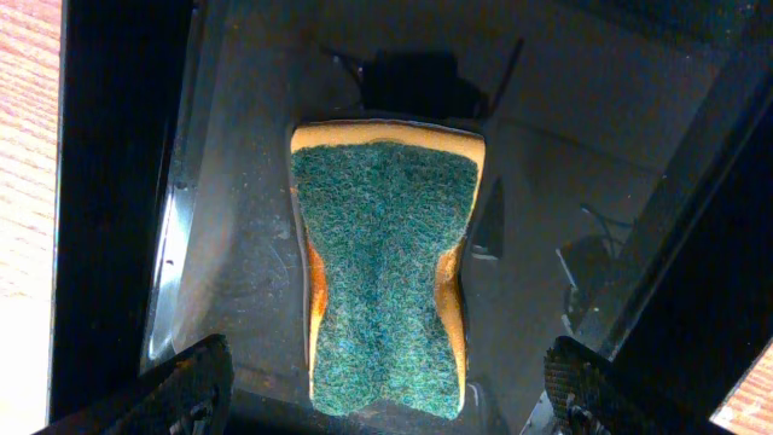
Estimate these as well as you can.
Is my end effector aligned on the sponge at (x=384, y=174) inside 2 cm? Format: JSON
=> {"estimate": false}
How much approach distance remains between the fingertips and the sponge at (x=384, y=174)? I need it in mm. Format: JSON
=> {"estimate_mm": 32}
